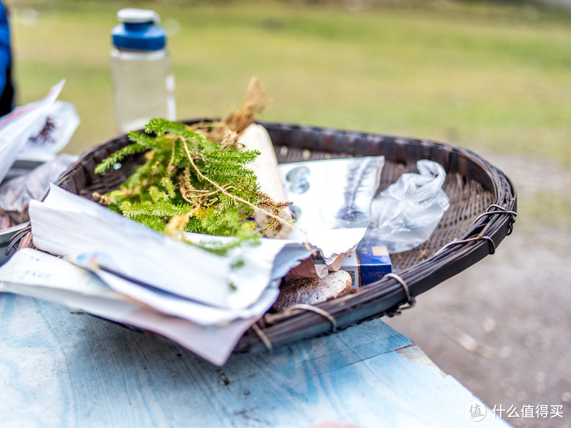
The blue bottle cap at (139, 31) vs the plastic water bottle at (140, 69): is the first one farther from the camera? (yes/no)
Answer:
no
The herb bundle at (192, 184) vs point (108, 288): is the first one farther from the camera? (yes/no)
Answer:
yes
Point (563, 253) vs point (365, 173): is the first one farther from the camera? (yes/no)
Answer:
yes
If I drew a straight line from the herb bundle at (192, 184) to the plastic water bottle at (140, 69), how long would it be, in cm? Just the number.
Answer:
38
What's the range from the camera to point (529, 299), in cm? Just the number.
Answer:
113
